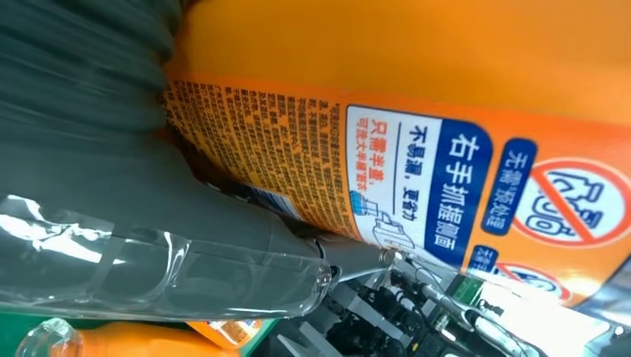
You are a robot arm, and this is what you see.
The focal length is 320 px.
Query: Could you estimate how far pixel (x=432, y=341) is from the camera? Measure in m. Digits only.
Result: 1.29
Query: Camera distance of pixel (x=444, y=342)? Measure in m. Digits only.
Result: 1.27
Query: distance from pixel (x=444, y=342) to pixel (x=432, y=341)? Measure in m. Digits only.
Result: 0.05
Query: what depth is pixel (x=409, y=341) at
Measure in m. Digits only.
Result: 1.33
